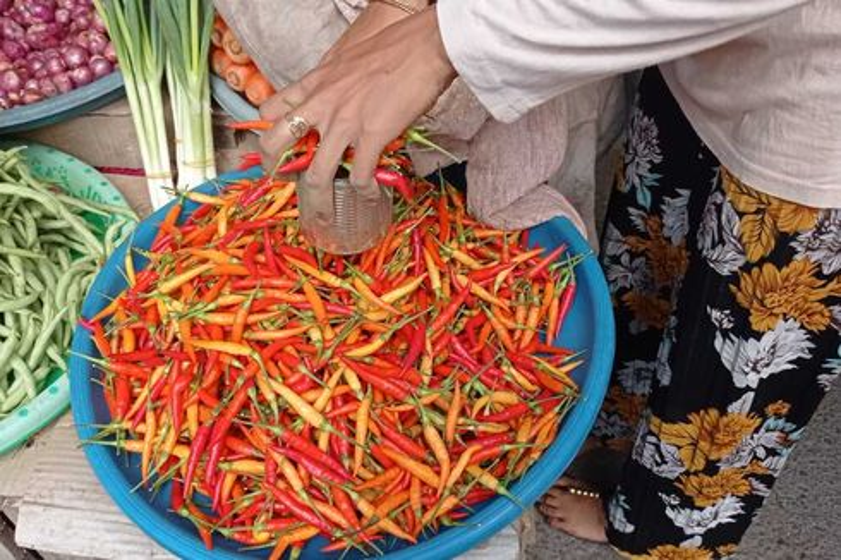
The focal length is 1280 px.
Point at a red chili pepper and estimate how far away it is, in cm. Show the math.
Position in the image: (314, 466)
Opposite edges: (273, 447), (349, 481)
Apparent size = sqrt((349 - 273)^2 + (481 - 447)^2) = 83 px
True size: about 6.2 cm
Depth = focal length * true size / apparent size = 1280 * 6.2 / 83 = 95.6 cm
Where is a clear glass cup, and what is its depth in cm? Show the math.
Position in the image: (344, 217)
Opposite edges: (301, 215), (392, 219)
Apparent size = sqrt((392 - 301)^2 + (219 - 215)^2) = 91 px
True size: about 6.9 cm
Depth = focal length * true size / apparent size = 1280 * 6.9 / 91 = 97.1 cm
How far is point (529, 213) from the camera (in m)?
1.13
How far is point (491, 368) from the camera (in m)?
1.02
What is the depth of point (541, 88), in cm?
83.0
